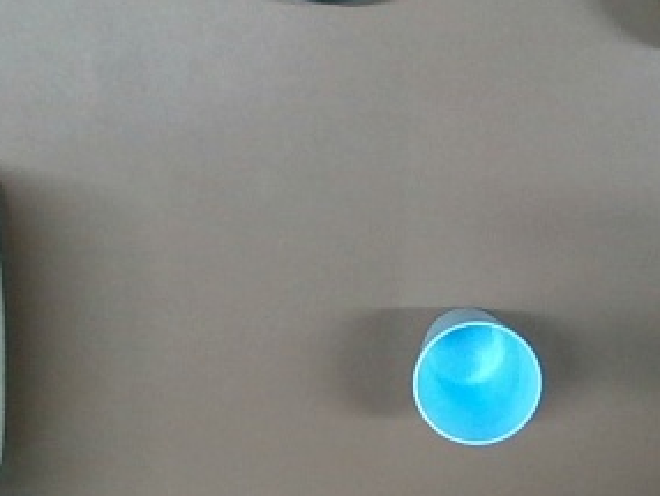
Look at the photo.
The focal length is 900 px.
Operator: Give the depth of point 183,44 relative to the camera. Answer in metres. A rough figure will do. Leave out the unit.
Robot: 0.60
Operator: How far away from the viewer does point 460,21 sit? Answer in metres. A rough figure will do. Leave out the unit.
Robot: 0.59
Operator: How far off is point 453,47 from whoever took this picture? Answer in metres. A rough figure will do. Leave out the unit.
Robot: 0.59
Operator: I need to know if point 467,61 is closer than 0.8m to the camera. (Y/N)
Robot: Y
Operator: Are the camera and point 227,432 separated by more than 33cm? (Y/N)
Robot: Y
